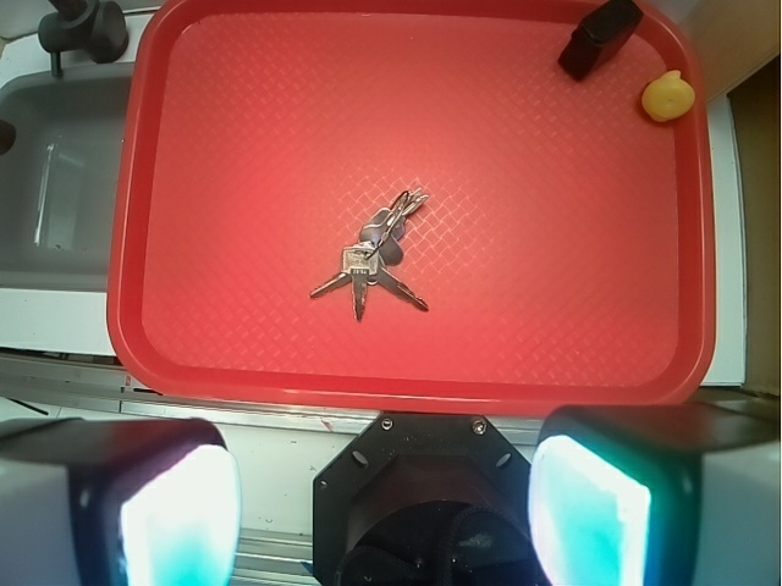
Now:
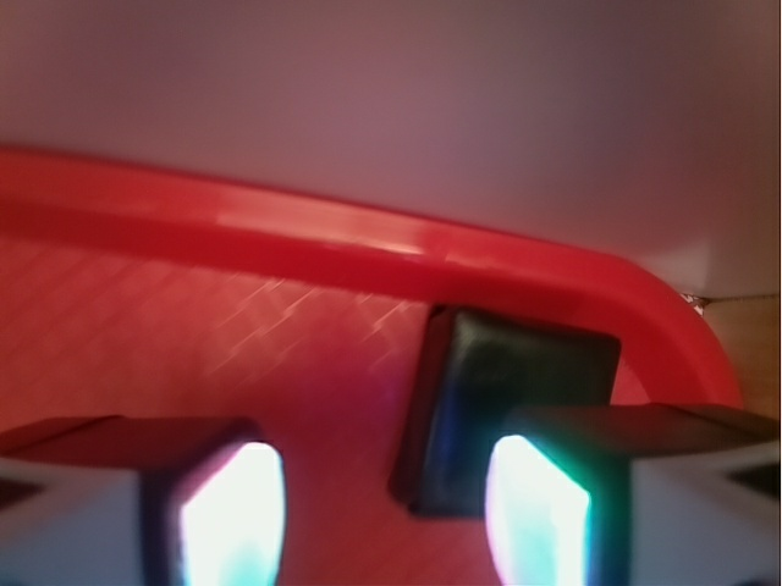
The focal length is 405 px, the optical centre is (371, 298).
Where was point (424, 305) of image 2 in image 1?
[573, 25]
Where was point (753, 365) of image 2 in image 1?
[703, 30]
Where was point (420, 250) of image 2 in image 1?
out of view
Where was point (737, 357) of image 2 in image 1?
[698, 32]
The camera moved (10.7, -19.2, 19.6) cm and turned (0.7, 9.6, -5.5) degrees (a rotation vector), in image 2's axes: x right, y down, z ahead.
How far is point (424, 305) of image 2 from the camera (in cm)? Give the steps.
In image 1: (573, 25)
Lens distortion: too large to triangulate
Estimated depth: about 11.5 cm
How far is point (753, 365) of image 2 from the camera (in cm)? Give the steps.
In image 1: (703, 30)
Lens distortion: too large to triangulate
Estimated depth: about 10.5 cm
